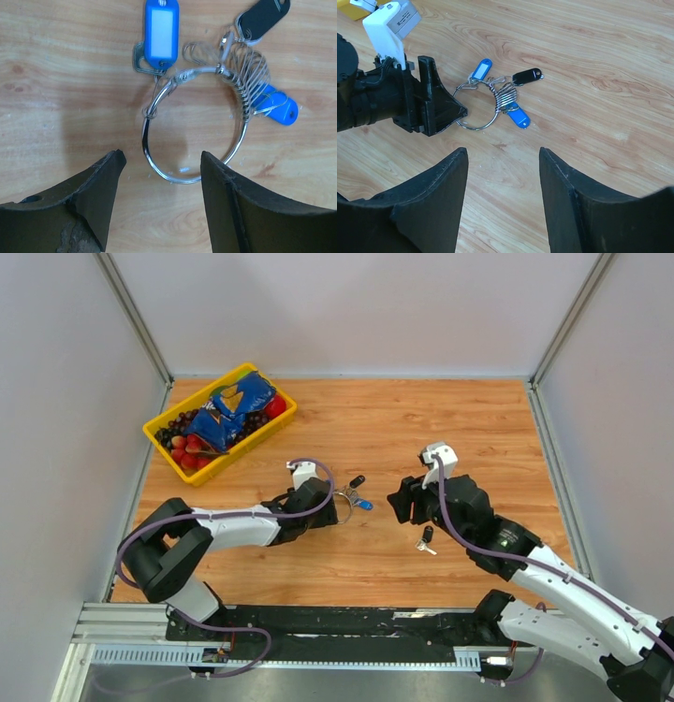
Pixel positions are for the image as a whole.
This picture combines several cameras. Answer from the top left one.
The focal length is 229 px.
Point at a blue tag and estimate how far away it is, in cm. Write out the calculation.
Position in the image: (161, 27)
Opposite edges: (144, 35), (178, 36)
Size in pixels = sqrt((178 - 144)^2 + (36 - 35)^2) = 34 px
Actual size: about 2.2 cm
Depth = focal length * actual size / size in pixels = 229 * 2.2 / 34 = 14.8 cm
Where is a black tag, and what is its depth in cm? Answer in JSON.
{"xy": [262, 16], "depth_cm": 16.6}
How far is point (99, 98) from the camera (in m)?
0.145
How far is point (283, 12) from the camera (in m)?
0.171
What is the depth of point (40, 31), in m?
0.131
